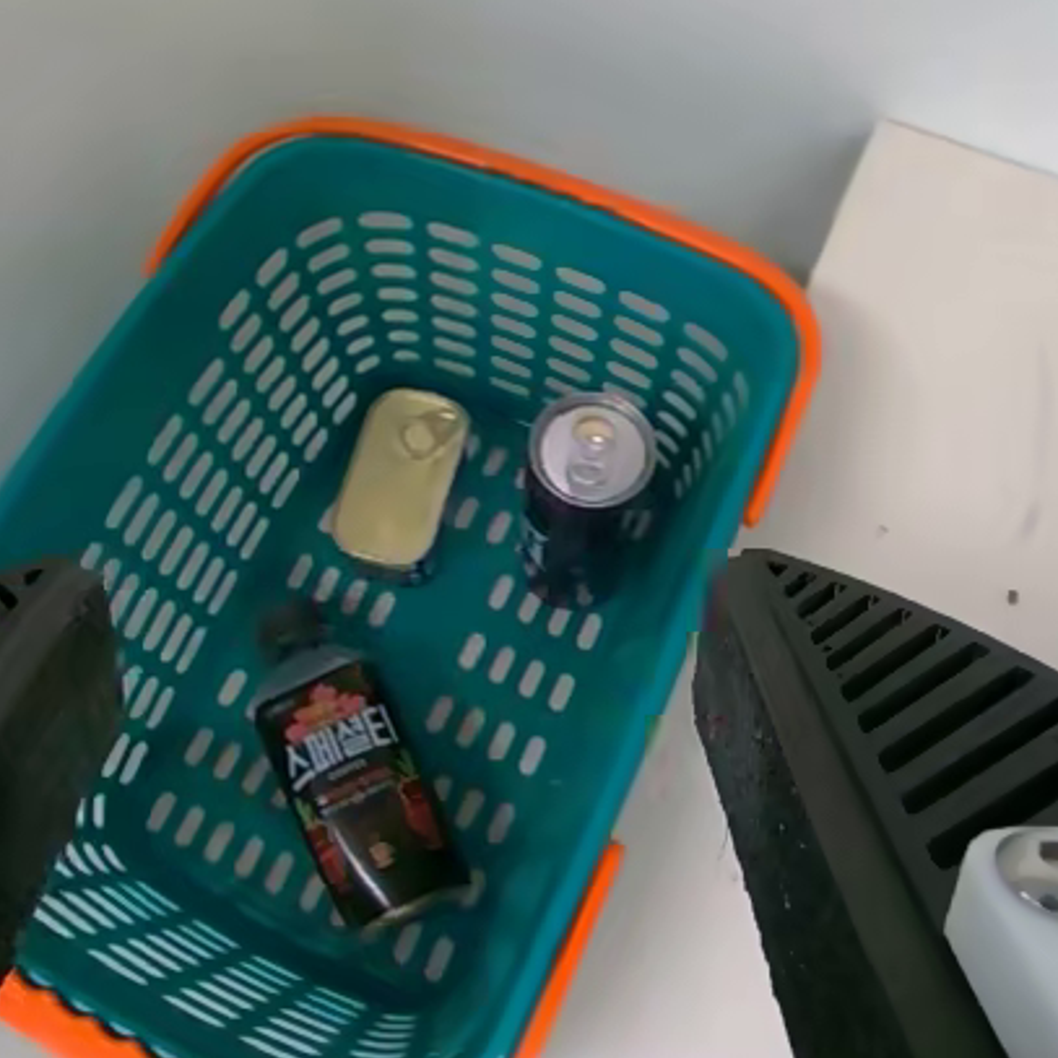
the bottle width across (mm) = 60
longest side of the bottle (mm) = 161
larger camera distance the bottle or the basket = bottle
